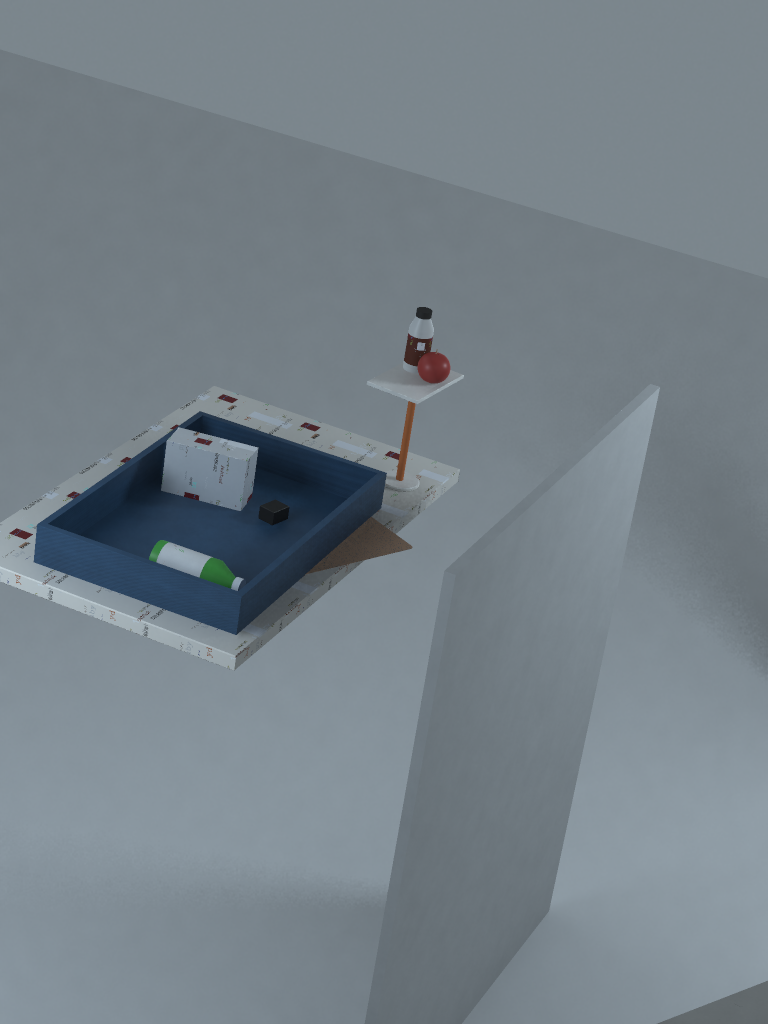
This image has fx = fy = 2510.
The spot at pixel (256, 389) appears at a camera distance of 7.39 m.
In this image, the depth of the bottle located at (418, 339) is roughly 4.75 m.
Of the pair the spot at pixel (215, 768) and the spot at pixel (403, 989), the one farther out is the spot at pixel (215, 768).
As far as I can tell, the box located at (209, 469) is 4.64 m from the camera.
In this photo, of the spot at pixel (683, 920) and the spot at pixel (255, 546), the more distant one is the spot at pixel (683, 920).
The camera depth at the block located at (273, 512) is 4.61 m.
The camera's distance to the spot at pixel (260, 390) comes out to 7.39 m.
